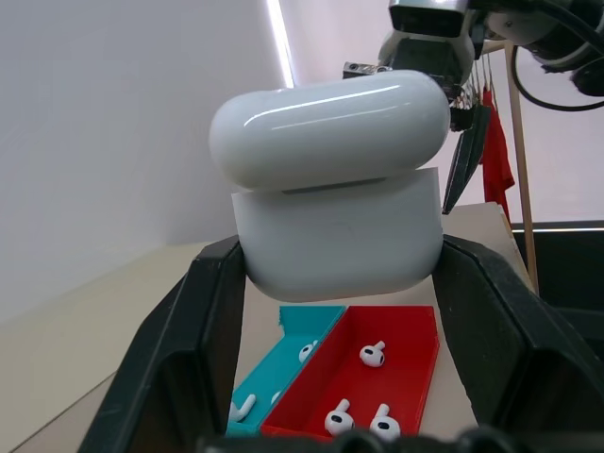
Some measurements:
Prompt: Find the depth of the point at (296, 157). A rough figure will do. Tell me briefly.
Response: Close to 74 mm.

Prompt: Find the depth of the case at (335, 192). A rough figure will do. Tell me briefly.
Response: Close to 84 mm.

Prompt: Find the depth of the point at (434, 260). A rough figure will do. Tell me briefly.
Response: Close to 88 mm.

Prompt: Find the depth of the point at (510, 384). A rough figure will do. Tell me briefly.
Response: Close to 62 mm.

